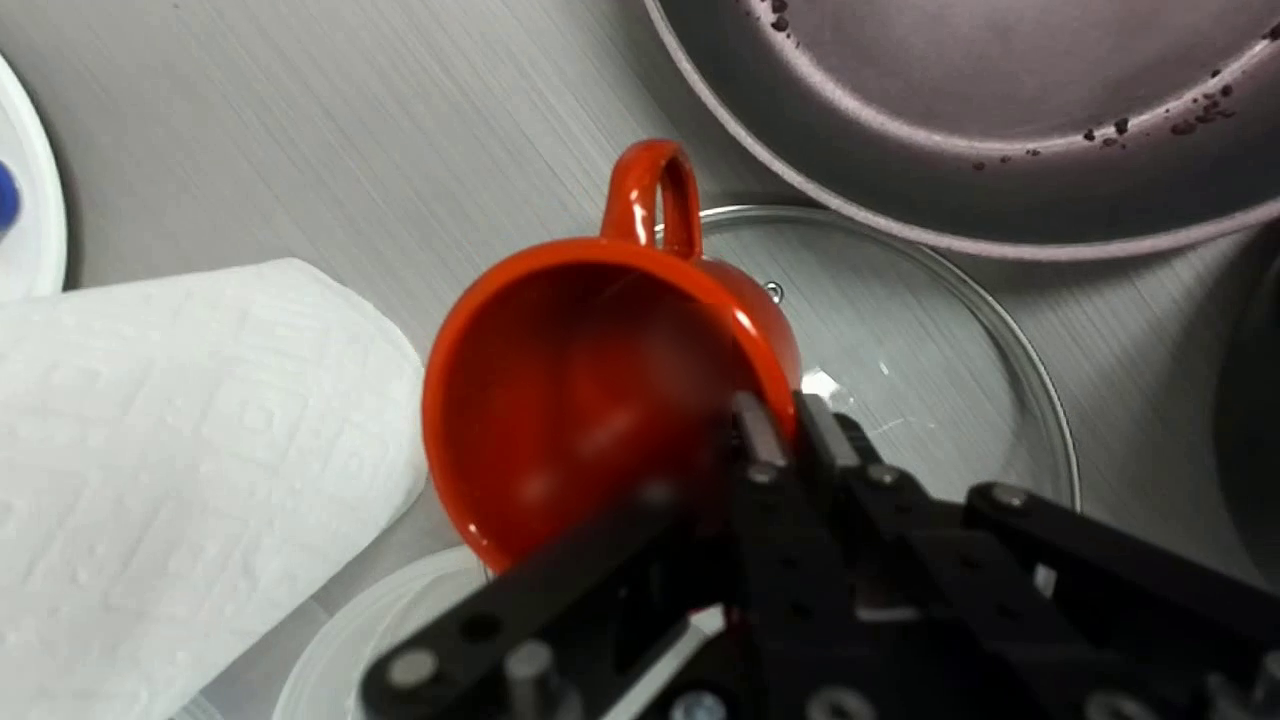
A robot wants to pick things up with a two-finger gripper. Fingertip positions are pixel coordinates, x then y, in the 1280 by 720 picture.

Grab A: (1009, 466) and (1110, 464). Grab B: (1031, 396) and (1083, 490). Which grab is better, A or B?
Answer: A

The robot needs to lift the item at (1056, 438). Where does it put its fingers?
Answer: [[1016, 455], [1100, 444]]

